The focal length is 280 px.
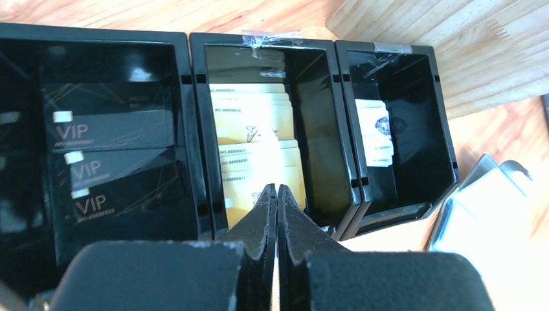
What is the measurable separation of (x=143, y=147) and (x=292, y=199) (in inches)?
6.80

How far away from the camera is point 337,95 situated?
0.234 metres

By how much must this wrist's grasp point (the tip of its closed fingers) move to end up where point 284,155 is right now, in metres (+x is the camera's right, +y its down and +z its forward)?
(0.006, -0.021, 0.133)

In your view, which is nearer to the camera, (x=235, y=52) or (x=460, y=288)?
(x=460, y=288)

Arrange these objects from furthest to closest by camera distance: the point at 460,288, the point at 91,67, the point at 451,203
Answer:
the point at 451,203
the point at 91,67
the point at 460,288

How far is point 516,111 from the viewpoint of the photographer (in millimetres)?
454

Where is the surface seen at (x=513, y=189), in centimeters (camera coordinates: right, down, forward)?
(30.5, 4.1, 36.1)

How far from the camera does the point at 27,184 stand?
0.612ft

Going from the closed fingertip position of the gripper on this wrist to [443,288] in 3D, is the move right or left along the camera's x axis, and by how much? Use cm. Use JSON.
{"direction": "right", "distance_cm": 1.9}

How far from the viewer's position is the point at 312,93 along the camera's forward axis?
265 mm

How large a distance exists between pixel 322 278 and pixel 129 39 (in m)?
0.202

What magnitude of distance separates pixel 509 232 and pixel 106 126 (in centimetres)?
53.4

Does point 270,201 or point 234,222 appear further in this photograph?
point 234,222

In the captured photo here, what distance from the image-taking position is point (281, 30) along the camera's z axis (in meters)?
0.314

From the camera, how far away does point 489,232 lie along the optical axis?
385mm

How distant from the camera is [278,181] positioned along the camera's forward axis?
0.907ft

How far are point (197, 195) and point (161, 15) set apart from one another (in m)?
0.193

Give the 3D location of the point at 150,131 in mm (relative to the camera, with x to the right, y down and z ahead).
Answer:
(-113, -23, 244)

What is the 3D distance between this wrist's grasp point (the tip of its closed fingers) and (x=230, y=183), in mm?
118

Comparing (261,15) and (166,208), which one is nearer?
(166,208)

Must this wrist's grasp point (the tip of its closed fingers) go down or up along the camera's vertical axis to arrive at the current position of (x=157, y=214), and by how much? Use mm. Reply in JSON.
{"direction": "down", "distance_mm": 30}

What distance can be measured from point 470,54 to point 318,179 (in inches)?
7.61

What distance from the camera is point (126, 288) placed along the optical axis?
3.0 cm

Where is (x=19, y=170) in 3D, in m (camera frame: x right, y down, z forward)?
(-0.168, 0.008, 0.179)

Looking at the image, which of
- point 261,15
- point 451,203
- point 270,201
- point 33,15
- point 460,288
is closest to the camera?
point 460,288

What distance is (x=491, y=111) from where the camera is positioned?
1.413 feet

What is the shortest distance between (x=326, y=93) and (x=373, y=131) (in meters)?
0.109
